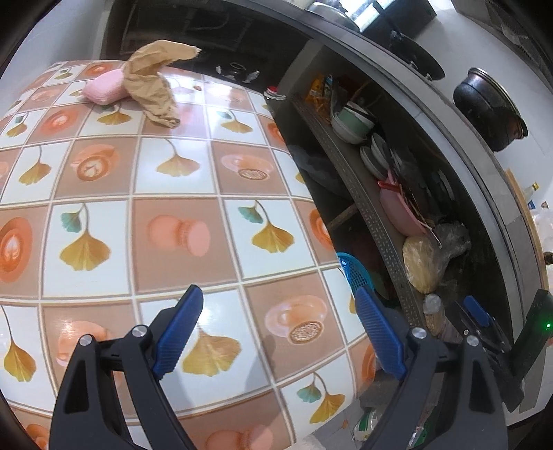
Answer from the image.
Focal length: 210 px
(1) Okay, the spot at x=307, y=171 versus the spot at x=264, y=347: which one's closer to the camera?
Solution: spot at x=264, y=347
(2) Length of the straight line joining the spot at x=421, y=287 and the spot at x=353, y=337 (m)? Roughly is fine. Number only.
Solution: 0.49
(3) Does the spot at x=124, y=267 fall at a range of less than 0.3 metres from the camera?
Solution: Yep
